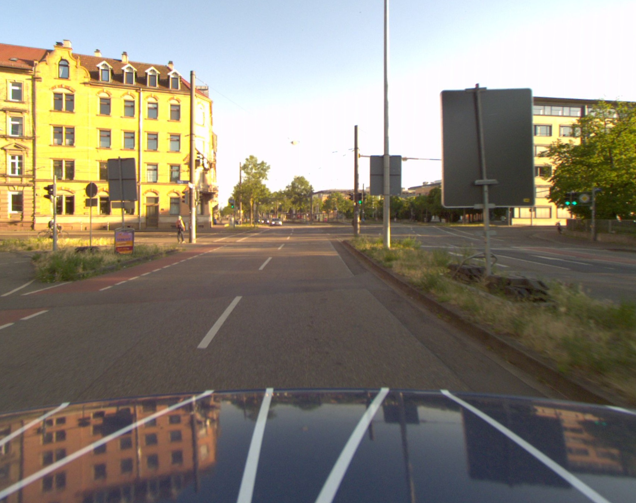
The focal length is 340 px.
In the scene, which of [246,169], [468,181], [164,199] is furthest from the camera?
[246,169]

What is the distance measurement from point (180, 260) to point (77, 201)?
33.3 meters

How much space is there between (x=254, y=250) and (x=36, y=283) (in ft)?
30.5

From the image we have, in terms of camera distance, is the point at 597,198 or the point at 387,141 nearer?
the point at 387,141

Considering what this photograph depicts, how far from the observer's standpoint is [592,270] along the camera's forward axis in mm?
12556

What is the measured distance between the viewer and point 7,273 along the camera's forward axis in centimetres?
967

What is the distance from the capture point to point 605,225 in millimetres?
24407

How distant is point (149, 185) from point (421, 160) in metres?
26.7

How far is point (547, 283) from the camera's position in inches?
368

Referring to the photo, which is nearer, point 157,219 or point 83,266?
point 83,266

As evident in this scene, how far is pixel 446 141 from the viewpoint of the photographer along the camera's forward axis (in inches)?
233

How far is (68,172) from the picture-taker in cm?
3101

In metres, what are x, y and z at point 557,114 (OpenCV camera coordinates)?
(42.15, -24.85, 65.95)

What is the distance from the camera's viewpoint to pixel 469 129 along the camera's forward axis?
5.99 metres

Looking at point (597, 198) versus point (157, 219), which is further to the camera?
point (157, 219)

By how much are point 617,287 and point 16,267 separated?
17737 millimetres

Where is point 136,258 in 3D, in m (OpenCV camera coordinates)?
(-6.84, 0.26, 11.93)

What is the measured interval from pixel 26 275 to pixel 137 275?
369cm

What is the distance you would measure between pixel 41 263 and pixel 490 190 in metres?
13.9

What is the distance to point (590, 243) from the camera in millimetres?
24587

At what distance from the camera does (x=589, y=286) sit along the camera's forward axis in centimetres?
927

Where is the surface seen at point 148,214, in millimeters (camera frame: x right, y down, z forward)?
(-18450, -3926, 34205)

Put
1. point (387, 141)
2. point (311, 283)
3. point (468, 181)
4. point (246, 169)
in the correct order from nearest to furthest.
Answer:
point (468, 181)
point (311, 283)
point (387, 141)
point (246, 169)
